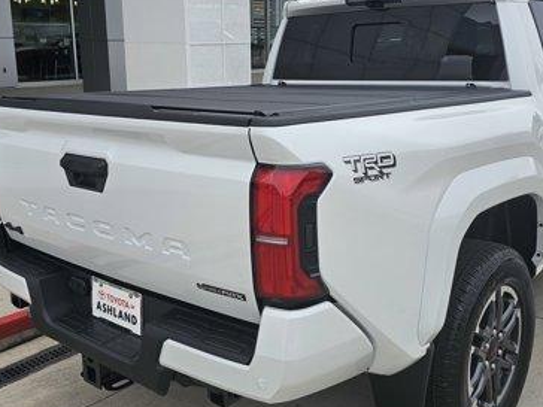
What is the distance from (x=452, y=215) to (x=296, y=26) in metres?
2.22

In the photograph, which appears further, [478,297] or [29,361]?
[29,361]

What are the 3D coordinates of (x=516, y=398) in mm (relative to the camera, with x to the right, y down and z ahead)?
(1068, 849, 2974)

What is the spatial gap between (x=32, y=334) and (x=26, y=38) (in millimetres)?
13881

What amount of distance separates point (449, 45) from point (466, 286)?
149 cm

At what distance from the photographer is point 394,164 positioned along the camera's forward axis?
7.08 ft

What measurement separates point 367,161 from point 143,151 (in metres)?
0.73

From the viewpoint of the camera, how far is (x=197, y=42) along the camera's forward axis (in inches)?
344

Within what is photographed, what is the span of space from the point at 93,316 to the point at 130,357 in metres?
0.36

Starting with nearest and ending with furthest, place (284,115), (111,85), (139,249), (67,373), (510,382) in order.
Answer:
(284,115)
(139,249)
(510,382)
(67,373)
(111,85)

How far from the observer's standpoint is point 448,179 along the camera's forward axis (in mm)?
2401

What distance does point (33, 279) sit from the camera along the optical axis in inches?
108

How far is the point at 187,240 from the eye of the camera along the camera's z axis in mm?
2127

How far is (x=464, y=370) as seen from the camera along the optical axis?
2554mm

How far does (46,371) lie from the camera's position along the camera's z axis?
363 centimetres

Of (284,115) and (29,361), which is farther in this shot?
(29,361)

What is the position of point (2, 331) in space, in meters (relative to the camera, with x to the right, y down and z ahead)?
(-1.50, 0.71, 3.86)

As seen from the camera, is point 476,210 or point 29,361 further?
point 29,361

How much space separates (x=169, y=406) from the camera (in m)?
3.24

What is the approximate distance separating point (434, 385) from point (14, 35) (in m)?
15.6

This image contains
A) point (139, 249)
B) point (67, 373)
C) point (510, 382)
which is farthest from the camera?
point (67, 373)

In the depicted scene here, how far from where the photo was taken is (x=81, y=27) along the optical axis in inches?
365

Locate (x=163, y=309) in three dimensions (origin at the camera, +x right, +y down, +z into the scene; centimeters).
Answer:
(-37, 36, 235)
